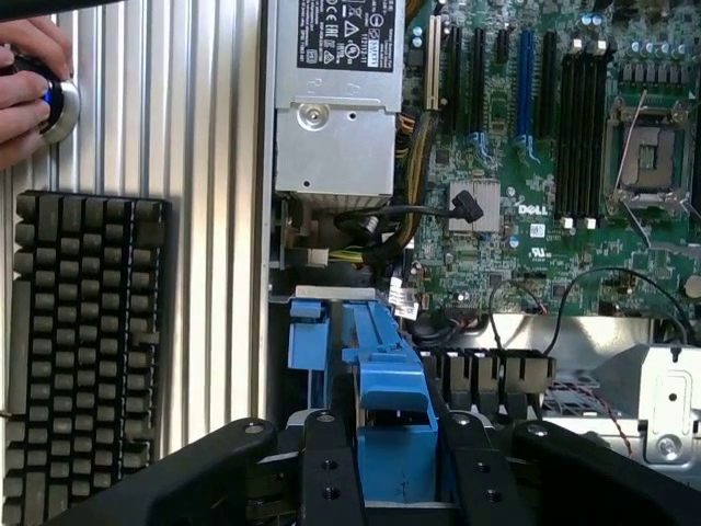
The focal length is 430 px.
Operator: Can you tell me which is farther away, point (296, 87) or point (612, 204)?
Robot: Point (612, 204)
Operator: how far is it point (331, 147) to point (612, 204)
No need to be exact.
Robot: Approx. 29 centimeters
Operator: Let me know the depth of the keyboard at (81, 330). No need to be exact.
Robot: Approx. 36 centimeters
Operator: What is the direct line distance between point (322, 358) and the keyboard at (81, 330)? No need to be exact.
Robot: Approx. 24 centimeters
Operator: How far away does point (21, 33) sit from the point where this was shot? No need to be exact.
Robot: Approx. 32 centimeters
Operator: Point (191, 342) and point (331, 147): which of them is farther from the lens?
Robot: Point (191, 342)
